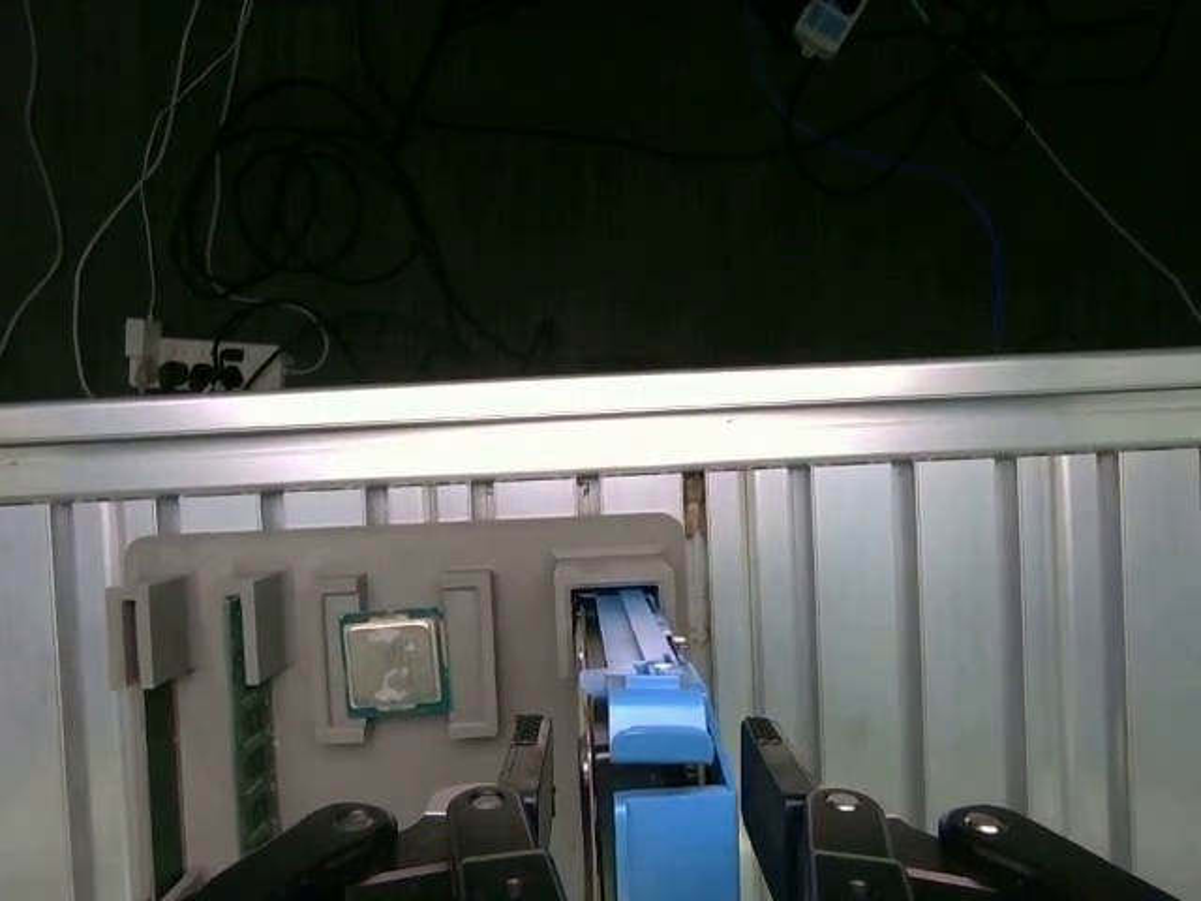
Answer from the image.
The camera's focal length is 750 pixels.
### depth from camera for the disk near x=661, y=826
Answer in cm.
Estimated at 12.1 cm.

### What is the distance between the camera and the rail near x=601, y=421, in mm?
About 281 mm.

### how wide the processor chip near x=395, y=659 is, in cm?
About 3.6 cm across.

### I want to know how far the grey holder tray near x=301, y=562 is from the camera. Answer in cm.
That's 27.0 cm.

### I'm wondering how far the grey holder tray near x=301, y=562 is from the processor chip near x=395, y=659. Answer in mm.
Approximately 51 mm.

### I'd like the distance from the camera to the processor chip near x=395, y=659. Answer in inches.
Roughly 10.2 in from the viewpoint.

